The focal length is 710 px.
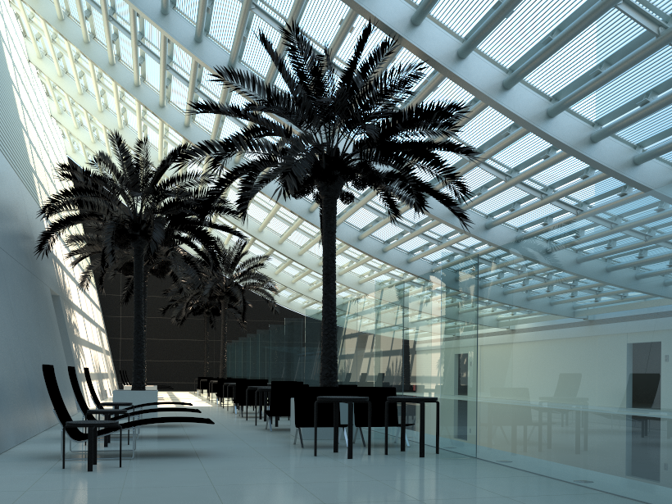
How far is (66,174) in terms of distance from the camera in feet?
51.6

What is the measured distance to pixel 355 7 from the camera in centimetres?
1278

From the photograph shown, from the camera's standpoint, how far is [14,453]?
353 inches

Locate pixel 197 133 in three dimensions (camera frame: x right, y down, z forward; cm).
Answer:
(-448, -375, 2407)

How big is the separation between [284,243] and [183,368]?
558 inches

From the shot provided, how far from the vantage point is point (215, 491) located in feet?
20.3

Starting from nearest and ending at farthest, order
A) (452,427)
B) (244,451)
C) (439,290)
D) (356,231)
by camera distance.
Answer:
(452,427) → (244,451) → (439,290) → (356,231)

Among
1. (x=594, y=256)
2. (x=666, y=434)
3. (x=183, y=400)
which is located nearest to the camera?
(x=666, y=434)

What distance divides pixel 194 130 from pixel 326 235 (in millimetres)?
12936

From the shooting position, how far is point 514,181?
1612 centimetres

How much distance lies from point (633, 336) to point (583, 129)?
26.2 feet

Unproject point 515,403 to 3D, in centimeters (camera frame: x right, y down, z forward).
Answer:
(208, 173, 806)

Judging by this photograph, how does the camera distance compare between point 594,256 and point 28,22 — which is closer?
point 594,256

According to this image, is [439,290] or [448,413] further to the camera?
[439,290]

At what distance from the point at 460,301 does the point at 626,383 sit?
10.5ft

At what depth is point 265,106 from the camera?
10914 mm

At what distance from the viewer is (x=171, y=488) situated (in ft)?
20.8

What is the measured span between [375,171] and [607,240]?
636 cm

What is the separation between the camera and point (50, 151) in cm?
2950

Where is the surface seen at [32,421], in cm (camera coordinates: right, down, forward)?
(-503, 278, 1156)

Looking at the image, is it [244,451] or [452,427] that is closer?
[452,427]

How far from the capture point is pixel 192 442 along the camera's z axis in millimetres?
10579

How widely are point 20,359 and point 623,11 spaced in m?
10.6
